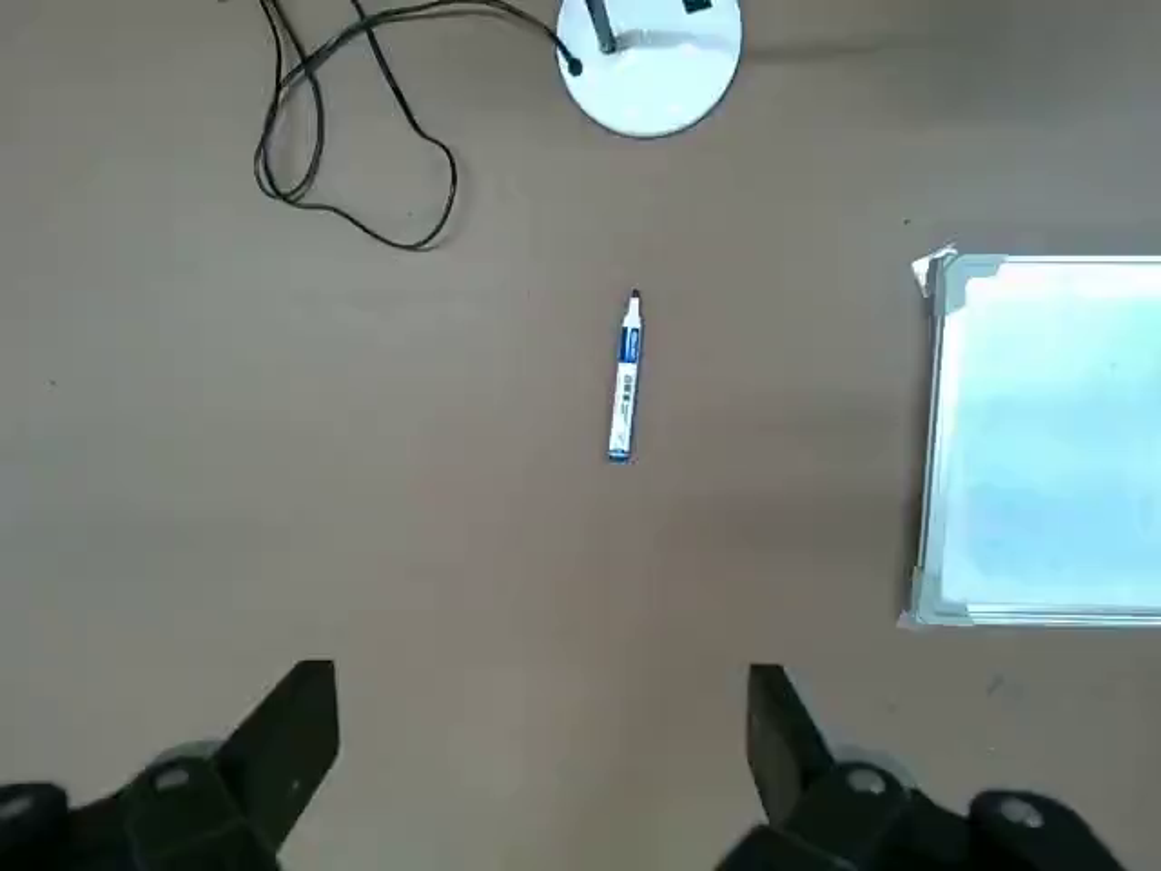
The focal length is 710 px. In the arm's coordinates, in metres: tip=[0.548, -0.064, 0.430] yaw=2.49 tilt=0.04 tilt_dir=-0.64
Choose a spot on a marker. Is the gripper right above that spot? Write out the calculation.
Marker: pixel (623, 381)
Spot straight below the gripper: (603, 441)
Offset right in the picture ≈ 0.016 m
Offset up in the picture ≈ 0.049 m
Picture right, in the arm's axes = (cos(yaw), sin(yaw)) = (cos(2.49), sin(2.49)) = (-0.795, 0.606)
Picture up, in the arm's axes = (-sin(yaw), cos(yaw)) = (-0.606, -0.795)
Move = offset right × picture right + offset up × picture up = 0.016 × (-0.795, 0.606) + 0.049 × (-0.606, -0.795) = (-0.042, -0.029) m
Goal = tip + move = (0.548, -0.064) + (-0.042, -0.029) = (0.506, -0.093) m
Distance to move = √((-0.042)² + (-0.029)²) = 0.051 m
Lined up (within 0.02 m)? 0.051 ≥ 0.02, so no
